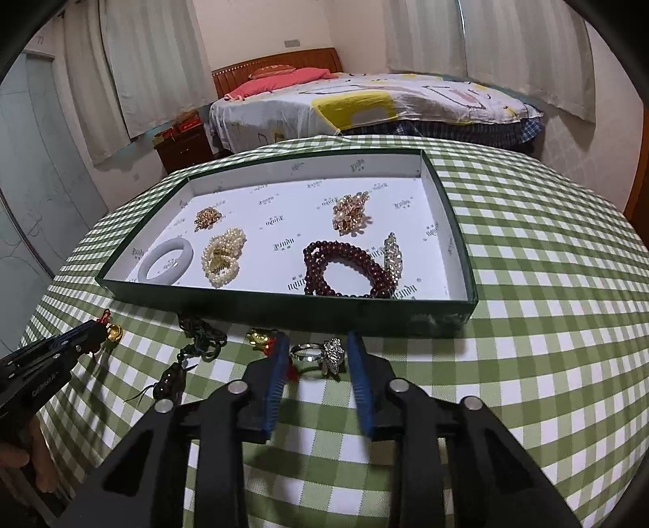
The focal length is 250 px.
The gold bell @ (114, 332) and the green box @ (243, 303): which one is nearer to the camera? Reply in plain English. I'd say the green box.
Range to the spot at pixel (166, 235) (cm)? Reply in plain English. Maybe 27cm.
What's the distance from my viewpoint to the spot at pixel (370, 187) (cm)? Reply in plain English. It's roughly 25cm from the lens.
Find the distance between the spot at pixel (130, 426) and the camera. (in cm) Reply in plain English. Depth: 11cm.
